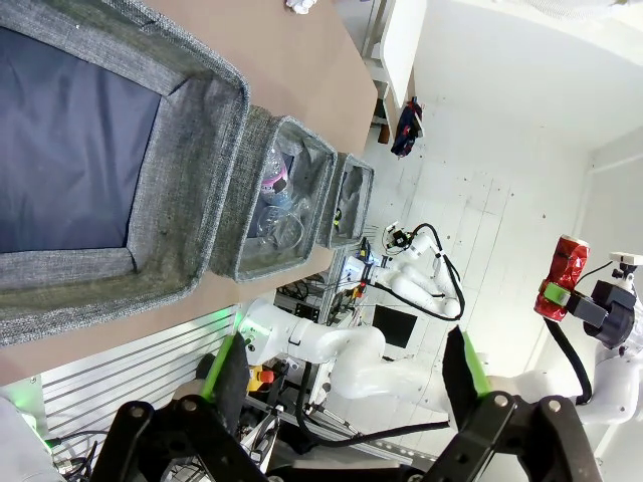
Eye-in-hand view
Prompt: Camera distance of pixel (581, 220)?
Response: It's 337.4 cm away.

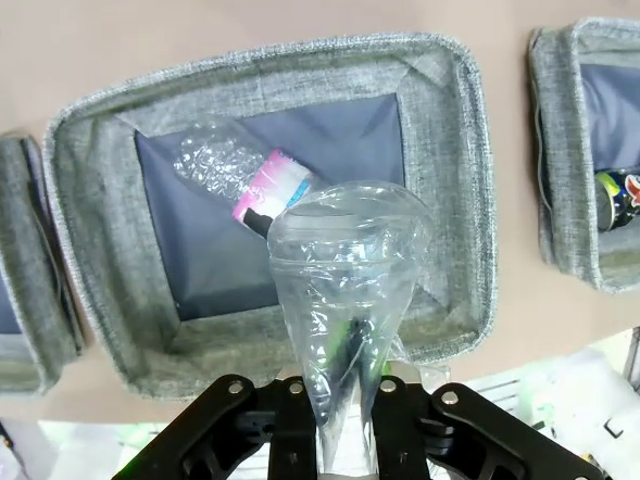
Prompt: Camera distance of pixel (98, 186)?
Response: It's 27.5 cm away.

